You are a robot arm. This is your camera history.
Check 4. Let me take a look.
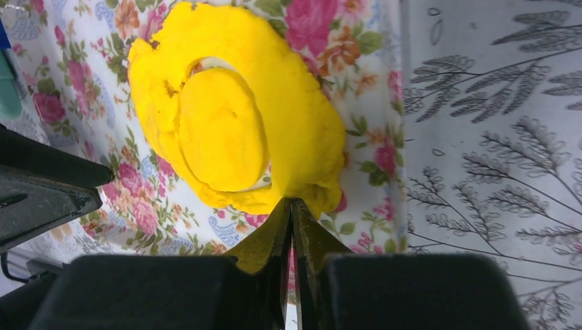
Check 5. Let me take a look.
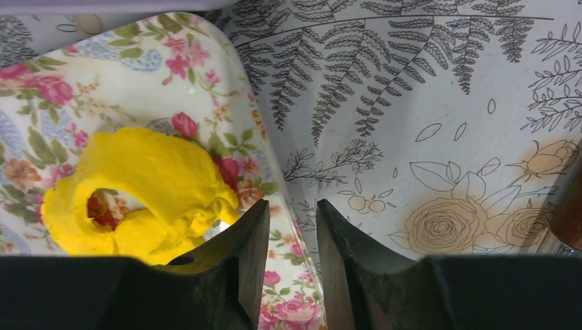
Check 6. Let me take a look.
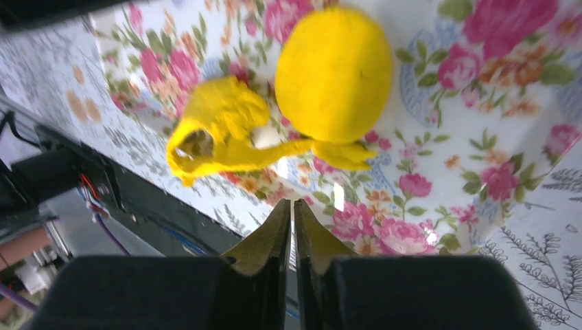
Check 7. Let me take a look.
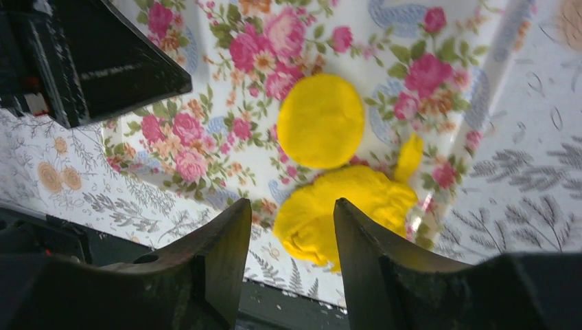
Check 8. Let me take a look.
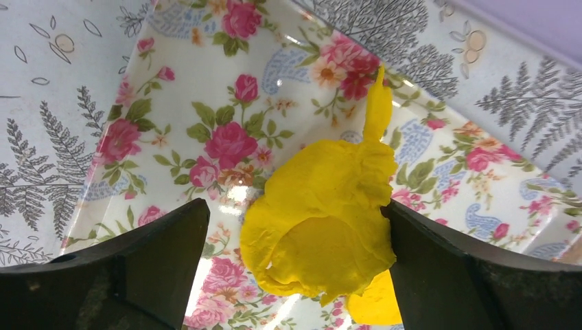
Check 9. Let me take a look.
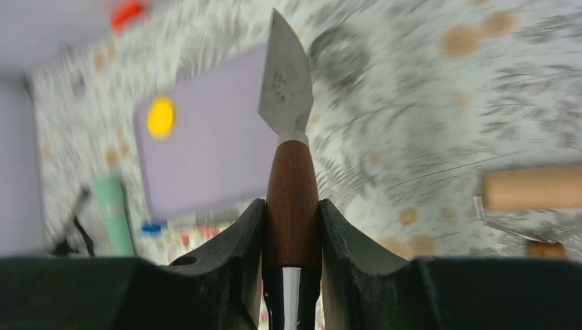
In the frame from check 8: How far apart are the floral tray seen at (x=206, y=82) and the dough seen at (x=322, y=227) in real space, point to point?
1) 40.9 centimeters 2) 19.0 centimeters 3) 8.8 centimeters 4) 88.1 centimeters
3)
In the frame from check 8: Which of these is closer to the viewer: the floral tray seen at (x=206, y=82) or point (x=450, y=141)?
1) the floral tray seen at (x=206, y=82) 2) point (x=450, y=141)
1)
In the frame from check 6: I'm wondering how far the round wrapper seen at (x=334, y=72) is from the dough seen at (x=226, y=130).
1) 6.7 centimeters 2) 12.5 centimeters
1)
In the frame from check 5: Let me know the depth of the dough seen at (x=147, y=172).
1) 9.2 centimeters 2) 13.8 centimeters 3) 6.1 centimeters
2)
